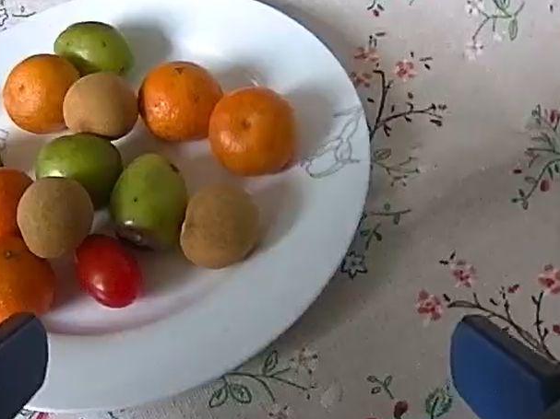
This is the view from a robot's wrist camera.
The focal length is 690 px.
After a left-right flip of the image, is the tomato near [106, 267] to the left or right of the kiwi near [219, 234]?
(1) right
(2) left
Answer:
1
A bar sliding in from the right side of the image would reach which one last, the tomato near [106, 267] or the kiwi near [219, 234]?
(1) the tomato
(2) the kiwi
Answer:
1
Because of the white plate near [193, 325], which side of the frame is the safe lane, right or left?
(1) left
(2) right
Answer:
2
